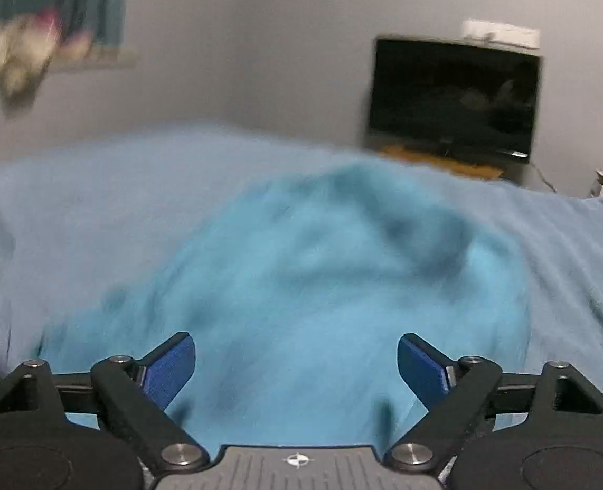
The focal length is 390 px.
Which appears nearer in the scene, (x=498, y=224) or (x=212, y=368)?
(x=212, y=368)

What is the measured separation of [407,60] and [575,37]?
799mm

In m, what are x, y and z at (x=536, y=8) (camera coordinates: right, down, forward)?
(1.043, -1.057, 1.282)

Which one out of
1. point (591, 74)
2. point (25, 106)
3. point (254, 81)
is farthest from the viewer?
point (254, 81)

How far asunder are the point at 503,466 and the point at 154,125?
2.388 m

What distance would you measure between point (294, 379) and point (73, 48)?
2.102 meters

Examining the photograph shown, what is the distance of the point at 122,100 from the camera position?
1930 millimetres

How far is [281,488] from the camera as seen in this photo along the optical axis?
0.050 metres

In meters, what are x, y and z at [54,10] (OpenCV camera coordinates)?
(-1.297, -1.235, 1.486)

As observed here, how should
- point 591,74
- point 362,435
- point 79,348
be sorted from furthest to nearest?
point 591,74 > point 79,348 > point 362,435

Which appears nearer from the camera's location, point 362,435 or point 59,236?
point 362,435

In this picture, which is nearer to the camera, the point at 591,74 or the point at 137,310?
the point at 137,310

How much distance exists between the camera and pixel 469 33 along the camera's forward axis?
4.997ft

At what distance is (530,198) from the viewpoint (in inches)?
30.15

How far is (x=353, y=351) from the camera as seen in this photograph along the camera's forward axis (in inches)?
8.80

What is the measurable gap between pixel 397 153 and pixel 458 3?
2.672ft

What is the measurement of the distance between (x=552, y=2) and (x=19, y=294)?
2.008 m

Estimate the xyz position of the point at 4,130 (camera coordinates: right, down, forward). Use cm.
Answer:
(-145.4, -56.5, 145.8)

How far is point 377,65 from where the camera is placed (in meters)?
1.666

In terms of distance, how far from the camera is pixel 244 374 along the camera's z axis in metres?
0.200

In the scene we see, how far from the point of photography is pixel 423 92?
1591mm

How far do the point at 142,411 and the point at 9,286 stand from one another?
39.0cm

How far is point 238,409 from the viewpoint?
183 mm
